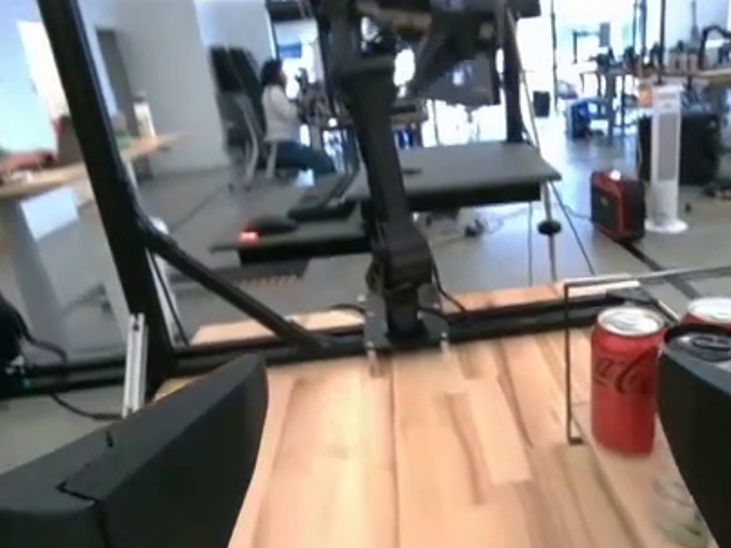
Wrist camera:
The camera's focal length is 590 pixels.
<question>Straight-line distance, pixel <211, 276> to pixel <131, 80>, in meters? Just the number.</question>
<answer>5.2</answer>
<question>How far is pixel <575, 499> from me, looking through this camera, in meters? Just the number.</question>
<answer>0.5</answer>
<question>State how much farther from the camera pixel <214, 40> is than pixel <697, 11>. (Unit: meters) Just the number.</question>
<answer>0.9</answer>
<question>How far is pixel <575, 499> from pixel <214, 40>, in meters? Just the number.</question>
<answer>5.5</answer>
<question>1 m — is pixel <481, 465> closer than that to the camera? Yes or no?</question>
<answer>Yes</answer>
<question>am i right that pixel <131, 80> is further from camera than pixel <472, 169>
Yes or no?</question>
<answer>Yes</answer>
<question>Find the real distance, not the image one, between pixel <697, 11> and pixel <481, 465>. (Unit: meters) Just the number.</question>
<answer>5.1</answer>
